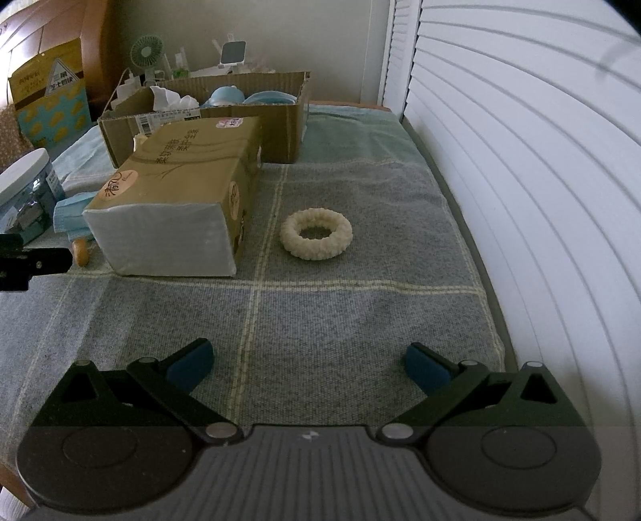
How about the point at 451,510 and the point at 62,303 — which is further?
the point at 62,303

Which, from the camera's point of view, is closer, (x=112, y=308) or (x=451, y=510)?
(x=451, y=510)

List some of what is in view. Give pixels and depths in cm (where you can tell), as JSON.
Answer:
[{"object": "white louvred wall", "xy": [521, 160], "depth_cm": 15.4}, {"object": "grey checked cloth", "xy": [321, 321], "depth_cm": 16.3}, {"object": "tissue pack", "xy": [180, 196], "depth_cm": 14.3}, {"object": "cream knobbly ring", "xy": [317, 235]}, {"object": "fan", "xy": [146, 50], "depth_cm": 54.4}, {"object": "open cardboard box", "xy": [281, 120], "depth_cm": 23.6}]

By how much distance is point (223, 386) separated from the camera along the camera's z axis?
137 mm

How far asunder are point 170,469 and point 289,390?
0.329ft

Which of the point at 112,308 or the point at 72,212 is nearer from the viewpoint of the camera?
the point at 112,308

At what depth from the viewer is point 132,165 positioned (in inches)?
6.53

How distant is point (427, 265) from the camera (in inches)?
7.58

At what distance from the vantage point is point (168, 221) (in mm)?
147

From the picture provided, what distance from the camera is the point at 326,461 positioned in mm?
46

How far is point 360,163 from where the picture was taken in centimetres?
27.2

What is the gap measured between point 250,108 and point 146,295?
175 mm

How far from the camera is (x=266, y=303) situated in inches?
6.74

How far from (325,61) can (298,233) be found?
859 millimetres

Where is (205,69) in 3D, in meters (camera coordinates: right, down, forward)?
(-0.334, -0.649, 0.738)

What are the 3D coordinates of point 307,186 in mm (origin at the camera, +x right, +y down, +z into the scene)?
(-3, -75, 243)

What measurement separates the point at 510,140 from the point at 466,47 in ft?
0.448

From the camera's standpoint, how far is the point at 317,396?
13.5 cm
